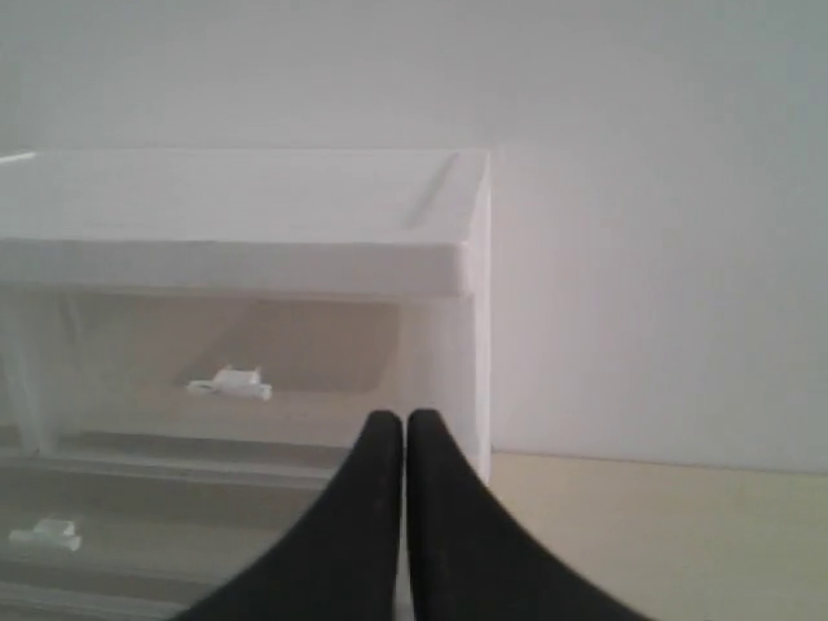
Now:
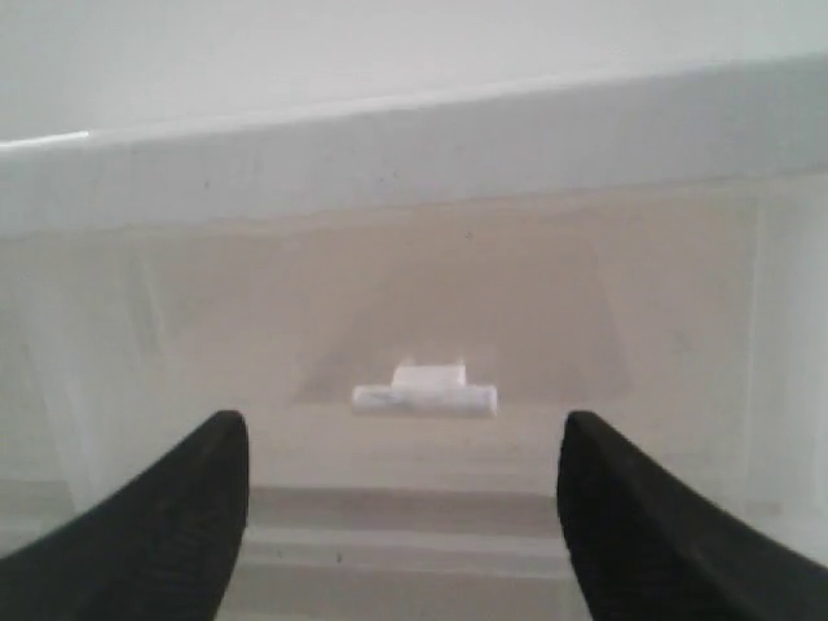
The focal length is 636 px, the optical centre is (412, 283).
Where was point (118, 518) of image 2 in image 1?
on the gripper
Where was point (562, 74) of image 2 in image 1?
[415, 146]
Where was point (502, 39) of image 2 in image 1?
[371, 115]
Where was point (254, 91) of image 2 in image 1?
[175, 131]
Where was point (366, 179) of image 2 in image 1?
[197, 276]
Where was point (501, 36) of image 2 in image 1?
[370, 113]
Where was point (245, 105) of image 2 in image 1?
[167, 141]
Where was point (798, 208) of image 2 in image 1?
[416, 310]
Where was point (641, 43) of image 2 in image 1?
[471, 131]
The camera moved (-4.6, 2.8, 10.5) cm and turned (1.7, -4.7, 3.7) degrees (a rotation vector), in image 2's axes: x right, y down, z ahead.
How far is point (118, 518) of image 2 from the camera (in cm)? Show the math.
In image 1: it moves with the camera, so can't triangulate
Depth by eye ~ 7.8 cm
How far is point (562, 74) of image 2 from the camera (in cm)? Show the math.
In image 1: (415, 146)
Lens distortion: small
Without the rotation = (415, 146) rotated by (-1.7, 4.7, -3.7) degrees = (459, 164)
Shift in x = 459 - 562 = -103 px
Pixels from centre = 459 - 412 = 47 px
Depth = (focal length * move right - pixels from centre * move ahead) / shift = (636 * (-4.6) - 47 * 10.5) / (-103) = (-2925.6 - 493.5) / (-103) = -3419.1 / (-103) = 33.2 cm
